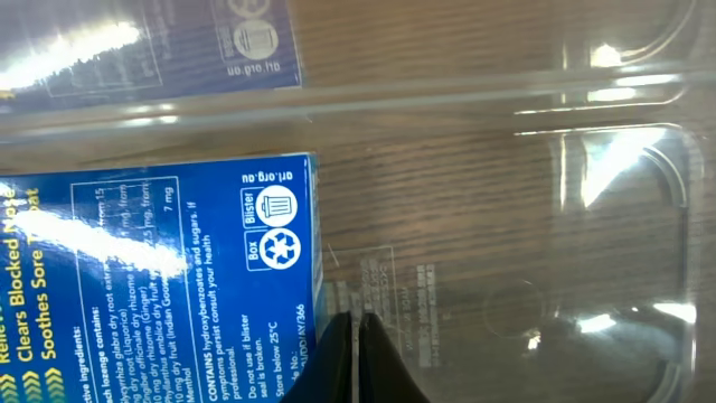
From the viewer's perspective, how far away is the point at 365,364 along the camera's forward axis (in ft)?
0.222

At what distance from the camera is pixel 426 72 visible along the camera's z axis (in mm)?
112

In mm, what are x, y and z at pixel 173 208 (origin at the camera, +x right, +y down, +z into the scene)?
(-39, 1, 75)

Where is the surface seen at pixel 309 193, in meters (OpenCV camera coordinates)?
(-0.011, -0.002, 0.076)

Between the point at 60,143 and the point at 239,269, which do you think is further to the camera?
the point at 60,143

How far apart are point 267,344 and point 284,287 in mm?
13

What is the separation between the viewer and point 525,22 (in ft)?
0.363

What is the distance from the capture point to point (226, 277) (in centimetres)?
7.7

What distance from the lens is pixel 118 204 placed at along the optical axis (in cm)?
7.5

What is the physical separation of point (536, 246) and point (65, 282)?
0.129 m

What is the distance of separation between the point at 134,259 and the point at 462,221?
0.301 ft

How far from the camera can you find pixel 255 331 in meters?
0.078

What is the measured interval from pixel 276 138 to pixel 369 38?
0.137ft

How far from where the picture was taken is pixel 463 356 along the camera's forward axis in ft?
0.410

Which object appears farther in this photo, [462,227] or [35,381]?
[462,227]

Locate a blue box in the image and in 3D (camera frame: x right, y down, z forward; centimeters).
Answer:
(168, 279), at (-4.1, 1.6, 7.6)

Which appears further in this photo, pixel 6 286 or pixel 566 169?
pixel 566 169

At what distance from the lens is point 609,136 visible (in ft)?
0.379
